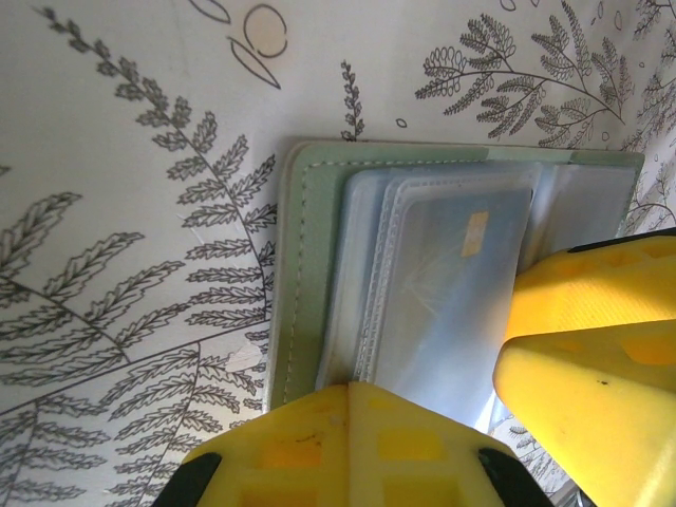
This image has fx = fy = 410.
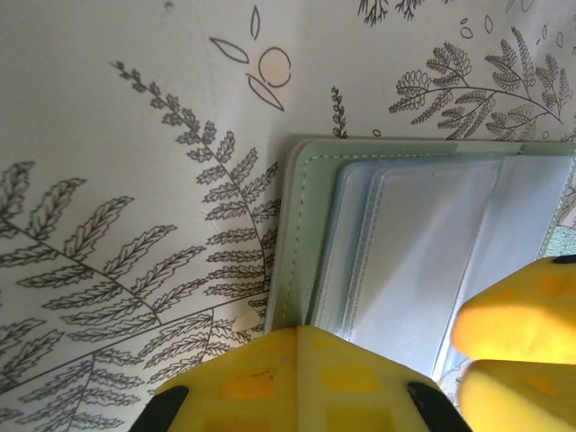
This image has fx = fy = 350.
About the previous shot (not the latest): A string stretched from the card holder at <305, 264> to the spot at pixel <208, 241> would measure 1.8cm.
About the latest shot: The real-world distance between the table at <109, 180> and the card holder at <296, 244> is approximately 4.2cm.
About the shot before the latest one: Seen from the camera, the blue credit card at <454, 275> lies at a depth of 10.0cm.
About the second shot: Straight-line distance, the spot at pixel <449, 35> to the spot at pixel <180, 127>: 7.6cm.
